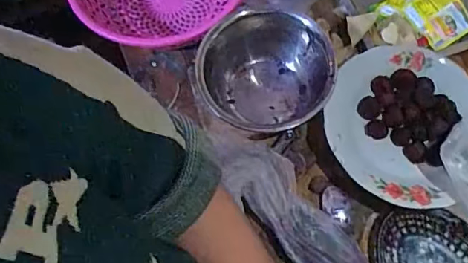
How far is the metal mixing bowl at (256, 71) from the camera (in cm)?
67.0
